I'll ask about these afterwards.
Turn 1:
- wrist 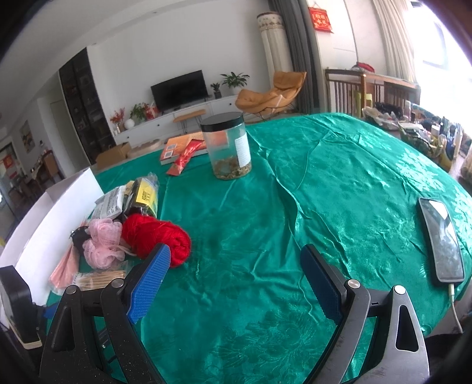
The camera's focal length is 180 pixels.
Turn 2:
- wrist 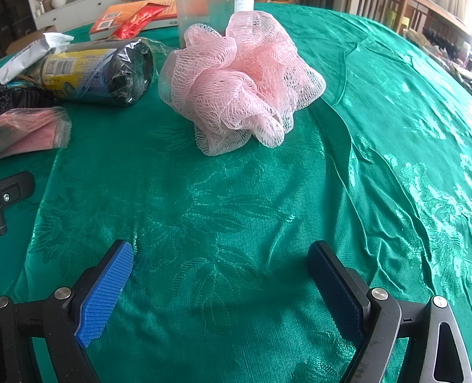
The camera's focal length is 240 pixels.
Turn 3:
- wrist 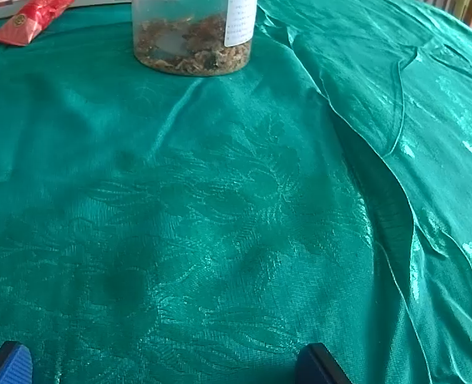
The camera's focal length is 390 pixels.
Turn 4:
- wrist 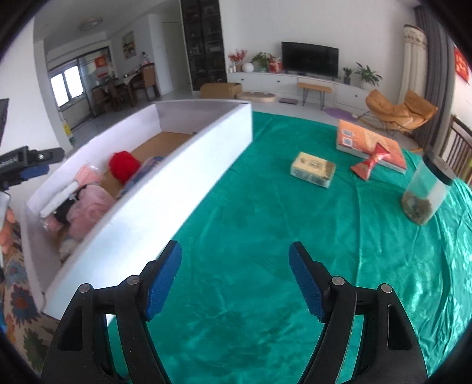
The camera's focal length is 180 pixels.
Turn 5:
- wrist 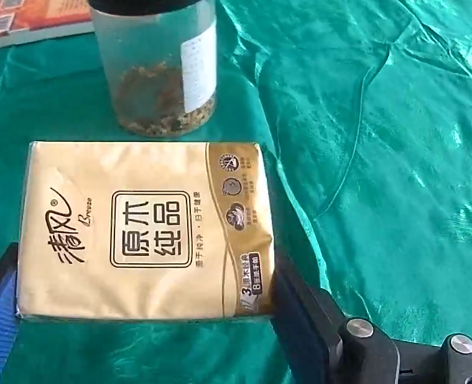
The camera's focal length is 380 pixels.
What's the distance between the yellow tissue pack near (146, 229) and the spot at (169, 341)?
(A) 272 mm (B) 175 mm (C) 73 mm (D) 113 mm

D

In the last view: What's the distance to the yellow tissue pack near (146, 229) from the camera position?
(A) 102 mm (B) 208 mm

A

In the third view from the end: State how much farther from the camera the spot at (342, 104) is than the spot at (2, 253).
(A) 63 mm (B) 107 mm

B

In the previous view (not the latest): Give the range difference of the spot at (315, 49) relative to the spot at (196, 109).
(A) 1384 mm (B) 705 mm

A

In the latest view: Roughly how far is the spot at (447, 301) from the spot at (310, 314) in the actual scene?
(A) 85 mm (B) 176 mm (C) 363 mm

B

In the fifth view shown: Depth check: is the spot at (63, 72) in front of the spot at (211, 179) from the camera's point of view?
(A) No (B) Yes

A

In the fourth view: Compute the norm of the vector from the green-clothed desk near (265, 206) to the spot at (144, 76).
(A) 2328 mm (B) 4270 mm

B

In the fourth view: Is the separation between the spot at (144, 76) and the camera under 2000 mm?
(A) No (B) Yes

A

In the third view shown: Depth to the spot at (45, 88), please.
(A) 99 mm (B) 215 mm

B

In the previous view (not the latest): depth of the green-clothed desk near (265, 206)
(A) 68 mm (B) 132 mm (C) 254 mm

C

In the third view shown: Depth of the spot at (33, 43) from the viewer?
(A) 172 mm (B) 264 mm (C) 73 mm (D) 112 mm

B

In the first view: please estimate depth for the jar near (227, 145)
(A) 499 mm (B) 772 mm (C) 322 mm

C

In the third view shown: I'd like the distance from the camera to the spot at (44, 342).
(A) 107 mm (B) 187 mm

A

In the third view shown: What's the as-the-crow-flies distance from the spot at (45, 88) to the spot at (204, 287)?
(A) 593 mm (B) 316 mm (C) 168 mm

C

